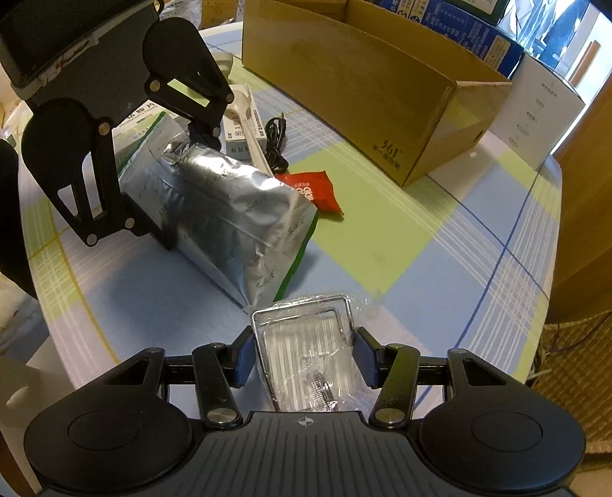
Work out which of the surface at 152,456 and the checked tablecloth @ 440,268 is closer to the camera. The surface at 152,456
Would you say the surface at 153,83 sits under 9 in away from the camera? Yep
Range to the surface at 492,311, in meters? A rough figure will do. Approx. 0.23 m
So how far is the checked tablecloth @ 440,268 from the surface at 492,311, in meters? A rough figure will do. Approx. 0.07 m
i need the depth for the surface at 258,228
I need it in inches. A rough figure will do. Approx. 7 in
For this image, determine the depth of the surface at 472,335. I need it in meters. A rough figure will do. Approx. 0.21 m
